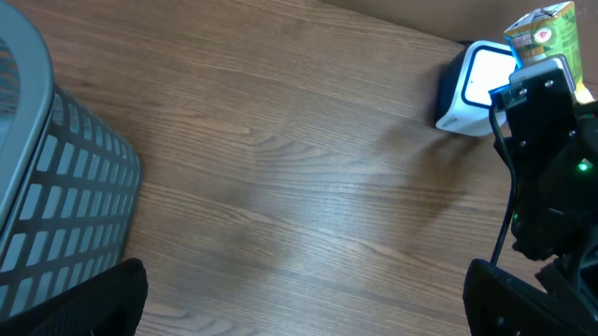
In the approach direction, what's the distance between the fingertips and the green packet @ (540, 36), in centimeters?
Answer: 25.0 cm.
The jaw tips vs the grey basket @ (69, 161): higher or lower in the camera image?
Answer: Lower.
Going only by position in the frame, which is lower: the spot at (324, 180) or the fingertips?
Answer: The fingertips.
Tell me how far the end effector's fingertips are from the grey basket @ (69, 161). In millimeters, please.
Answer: 248 mm.
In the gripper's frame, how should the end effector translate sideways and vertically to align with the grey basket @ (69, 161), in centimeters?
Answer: Left: 19.1 cm and down: 3.2 cm.
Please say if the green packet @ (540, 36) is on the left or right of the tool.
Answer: Right.
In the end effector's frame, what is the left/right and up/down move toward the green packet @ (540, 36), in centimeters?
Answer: Right: 23.4 cm and up: 5.9 cm.
